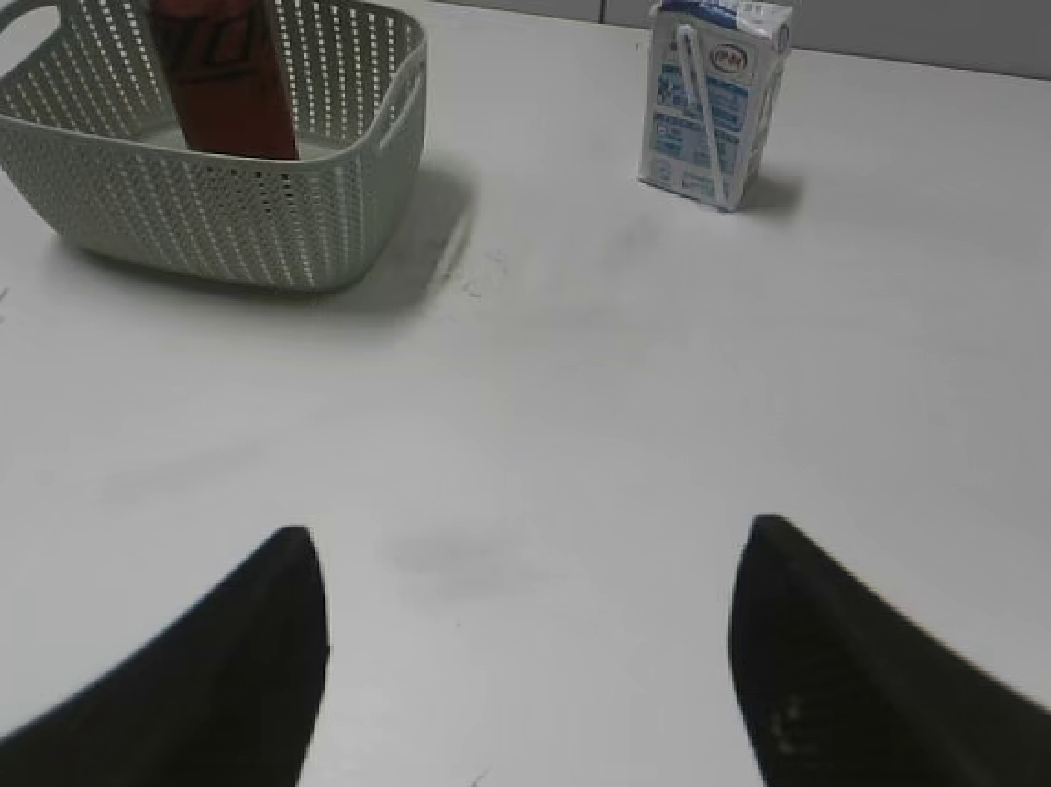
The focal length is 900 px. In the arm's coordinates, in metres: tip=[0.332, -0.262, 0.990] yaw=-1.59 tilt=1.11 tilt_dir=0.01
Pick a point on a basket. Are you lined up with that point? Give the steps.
Basket: pixel (230, 210)
Going straight down, the gripper lands: below the picture
Error right in the picture ≈ -0.134 m
Error up in the picture ≈ 0.263 m
Picture right, in the arm's axes = (cos(yaw), sin(yaw)) = (cos(-1.59), sin(-1.59)) = (-0.019, -1.000)
Picture up, in the arm's axes = (-sin(yaw), cos(yaw)) = (1.000, -0.019)
Move = error right * picture right + error up * picture up = -0.134 * (-0.019, -1.000) + 0.263 * (1.000, -0.019) = (0.266, 0.129) m
Target = tip + move = (0.332, -0.262) + (0.266, 0.129) = (0.598, -0.133) m
Distance to move = sqrt(0.266^2 + 0.129^2) = 0.296 m
Lined up (within 0.02 m)? 0.296 >= 0.02, so no
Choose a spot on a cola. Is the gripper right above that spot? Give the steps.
Cola: pixel (224, 83)
Going straight down, the gripper lands: below the picture
Error right in the picture ≈ -0.141 m
Error up in the picture ≈ 0.322 m
Picture right, in the arm's axes = (cos(yaw), sin(yaw)) = (cos(-1.59), sin(-1.59)) = (-0.019, -1.000)
Picture up, in the arm's axes = (-sin(yaw), cos(yaw)) = (1.000, -0.019)
Move = error right * picture right + error up * picture up = -0.141 * (-0.019, -1.000) + 0.322 * (1.000, -0.019) = (0.325, 0.135) m
Target = tip + move = (0.332, -0.262) + (0.325, 0.135) = (0.657, -0.127) m
Distance to move = sqrt(0.325^2 + 0.135^2) = 0.352 m
Lined up (within 0.02 m)? 0.352 >= 0.02, so no
